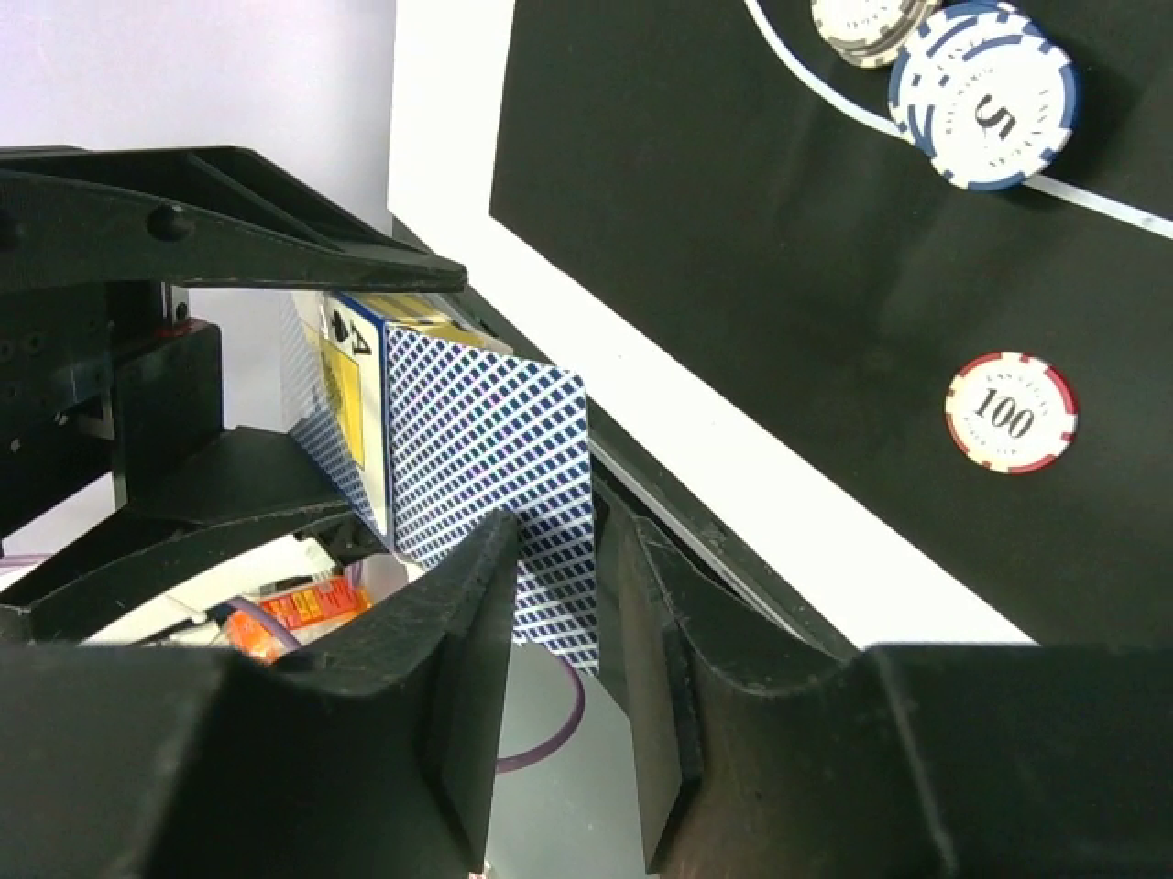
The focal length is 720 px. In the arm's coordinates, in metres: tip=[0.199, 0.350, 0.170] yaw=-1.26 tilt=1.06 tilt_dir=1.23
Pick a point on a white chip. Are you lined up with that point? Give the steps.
White chip: pixel (1012, 412)
Where the gripper would land, going straight down: (568, 527)
Offset right in the picture ~ 0.012 m
Offset up in the picture ~ 0.002 m
Picture right, in the arm's axes = (cos(yaw), sin(yaw)) = (cos(-1.26), sin(-1.26)) = (0.306, -0.952)
Picture up, in the arm's axes = (-sin(yaw), cos(yaw)) = (0.952, 0.306)
Move = offset right * picture right + offset up * picture up = 0.012 * (0.306, -0.952) + 0.002 * (0.952, 0.306) = (0.006, -0.011) m
New position = tip + move = (0.199, 0.350) + (0.006, -0.011) = (0.205, 0.339) m
Length of the move = sqrt(0.006**2 + (-0.011)**2) = 0.013 m
Lined up (within 0.02 m)? 0.013 < 0.02, so yes
